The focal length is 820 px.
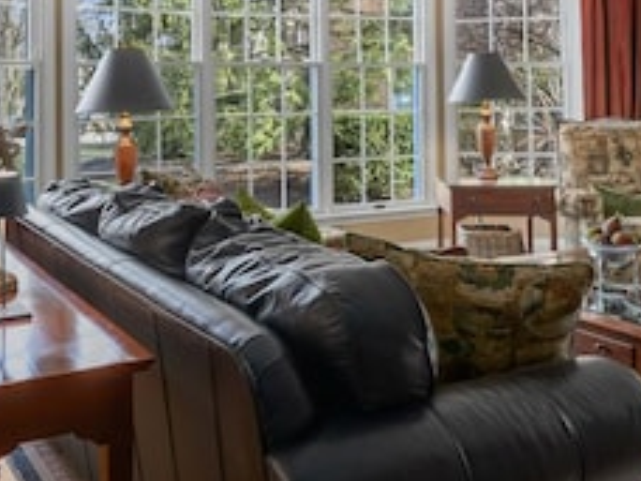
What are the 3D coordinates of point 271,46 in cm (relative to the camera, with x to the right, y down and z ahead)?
(-32, -122, 504)

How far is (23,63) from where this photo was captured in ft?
13.6

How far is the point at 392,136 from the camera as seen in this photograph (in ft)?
18.3

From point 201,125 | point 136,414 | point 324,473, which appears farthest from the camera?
point 201,125

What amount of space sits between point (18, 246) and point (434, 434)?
183 centimetres

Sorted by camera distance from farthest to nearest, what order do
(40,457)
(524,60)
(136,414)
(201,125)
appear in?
(524,60) → (201,125) → (40,457) → (136,414)

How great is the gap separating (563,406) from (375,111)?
4.04 m

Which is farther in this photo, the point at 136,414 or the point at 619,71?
the point at 619,71

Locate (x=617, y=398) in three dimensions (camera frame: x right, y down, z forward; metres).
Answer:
(0.54, 0.28, 1.68)

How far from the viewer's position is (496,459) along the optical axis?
1.49 metres

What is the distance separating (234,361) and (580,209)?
3.70 meters

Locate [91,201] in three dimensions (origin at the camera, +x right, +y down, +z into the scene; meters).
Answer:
(-0.69, -0.12, 2.41)

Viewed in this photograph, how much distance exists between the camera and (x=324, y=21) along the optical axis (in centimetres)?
518

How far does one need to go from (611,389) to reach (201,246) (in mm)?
859

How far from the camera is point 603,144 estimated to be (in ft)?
16.4

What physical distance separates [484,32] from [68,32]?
289cm

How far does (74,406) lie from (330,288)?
0.53 meters

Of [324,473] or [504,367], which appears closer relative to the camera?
[324,473]

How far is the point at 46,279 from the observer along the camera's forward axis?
2.18m

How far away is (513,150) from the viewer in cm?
584

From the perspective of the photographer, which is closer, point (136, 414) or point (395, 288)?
point (395, 288)

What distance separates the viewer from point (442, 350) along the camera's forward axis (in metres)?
1.71

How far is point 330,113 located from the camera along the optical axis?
5293 mm
